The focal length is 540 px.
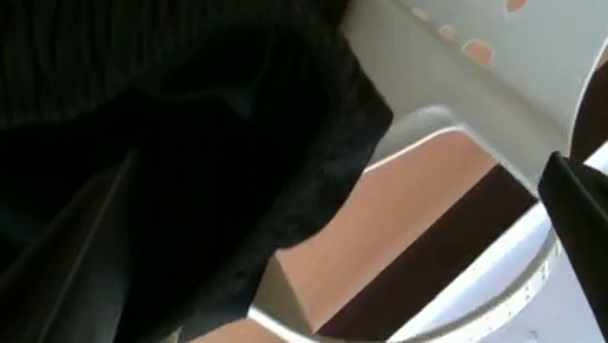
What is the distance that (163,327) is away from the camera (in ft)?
0.513

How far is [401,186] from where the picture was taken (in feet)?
2.154

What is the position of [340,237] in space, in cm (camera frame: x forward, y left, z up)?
(66.3, -4.6, -8.2)

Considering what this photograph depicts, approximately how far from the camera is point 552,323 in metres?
0.523

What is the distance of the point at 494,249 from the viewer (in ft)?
2.020

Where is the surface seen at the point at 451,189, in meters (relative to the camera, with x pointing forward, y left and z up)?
(0.677, -0.187, -0.023)

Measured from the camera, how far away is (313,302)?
69.3 cm

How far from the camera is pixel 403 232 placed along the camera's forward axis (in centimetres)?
68.9

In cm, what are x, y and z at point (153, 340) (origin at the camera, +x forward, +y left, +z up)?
(15.6, 4.4, -5.0)

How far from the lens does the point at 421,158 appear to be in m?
0.644

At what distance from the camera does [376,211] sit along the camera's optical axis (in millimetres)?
665

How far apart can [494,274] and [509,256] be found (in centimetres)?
2.7

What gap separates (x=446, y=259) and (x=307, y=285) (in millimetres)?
178

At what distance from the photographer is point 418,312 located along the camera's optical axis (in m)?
0.637
